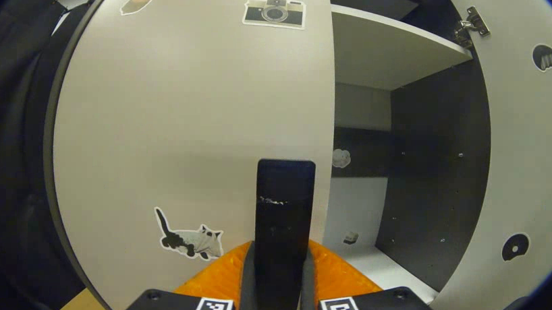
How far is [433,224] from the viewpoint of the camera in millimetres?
294

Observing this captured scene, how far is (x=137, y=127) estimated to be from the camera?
140 mm

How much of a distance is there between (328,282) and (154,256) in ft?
0.47

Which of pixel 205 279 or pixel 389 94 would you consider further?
pixel 389 94

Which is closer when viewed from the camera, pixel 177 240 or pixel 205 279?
pixel 205 279

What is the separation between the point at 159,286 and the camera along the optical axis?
14.6 cm

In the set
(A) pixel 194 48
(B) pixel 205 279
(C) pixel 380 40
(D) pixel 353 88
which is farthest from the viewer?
(D) pixel 353 88

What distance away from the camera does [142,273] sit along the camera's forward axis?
0.474 ft

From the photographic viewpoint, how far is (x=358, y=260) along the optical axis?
1.405 feet

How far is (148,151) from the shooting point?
0.466 ft

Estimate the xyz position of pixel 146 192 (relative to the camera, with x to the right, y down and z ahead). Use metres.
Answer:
(-0.099, 0.034, 0.143)

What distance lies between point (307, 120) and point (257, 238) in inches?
3.84

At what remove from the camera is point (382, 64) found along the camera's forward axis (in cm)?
30.8

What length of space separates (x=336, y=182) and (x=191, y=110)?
420 millimetres

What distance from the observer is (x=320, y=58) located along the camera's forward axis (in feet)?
0.50

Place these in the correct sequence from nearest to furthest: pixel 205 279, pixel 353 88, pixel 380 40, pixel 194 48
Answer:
pixel 205 279, pixel 194 48, pixel 380 40, pixel 353 88

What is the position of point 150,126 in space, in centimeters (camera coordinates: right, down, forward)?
(-9.5, -2.3, 14.1)

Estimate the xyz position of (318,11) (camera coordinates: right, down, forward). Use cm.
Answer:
(3.9, -14.4, 15.0)

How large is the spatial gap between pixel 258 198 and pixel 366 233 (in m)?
0.51

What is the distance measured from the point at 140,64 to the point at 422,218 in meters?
0.49

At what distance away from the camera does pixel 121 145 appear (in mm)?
139

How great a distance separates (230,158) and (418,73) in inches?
15.02

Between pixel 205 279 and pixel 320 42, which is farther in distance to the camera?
pixel 320 42
